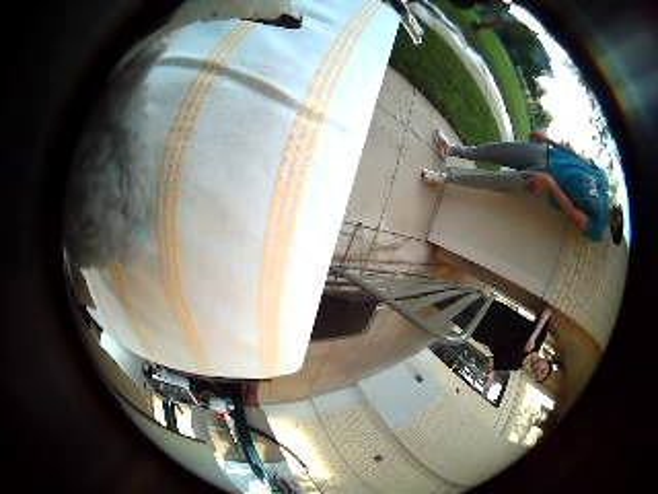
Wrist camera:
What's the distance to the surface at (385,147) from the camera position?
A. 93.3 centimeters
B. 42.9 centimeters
A. 93.3 centimeters
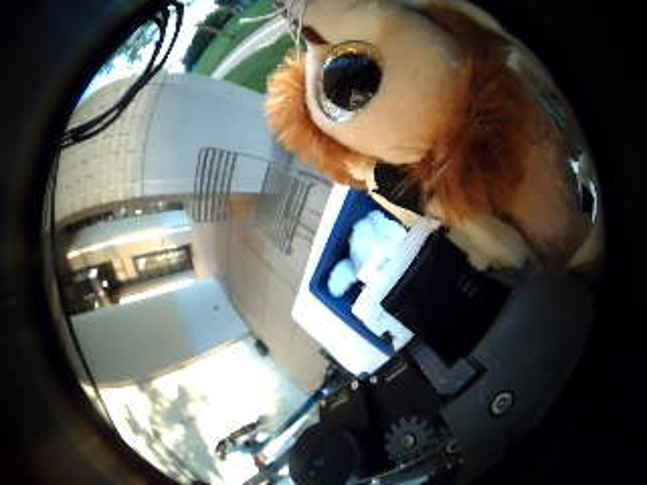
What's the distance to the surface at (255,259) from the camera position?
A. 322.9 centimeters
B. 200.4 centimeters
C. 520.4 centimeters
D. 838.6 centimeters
B. 200.4 centimeters
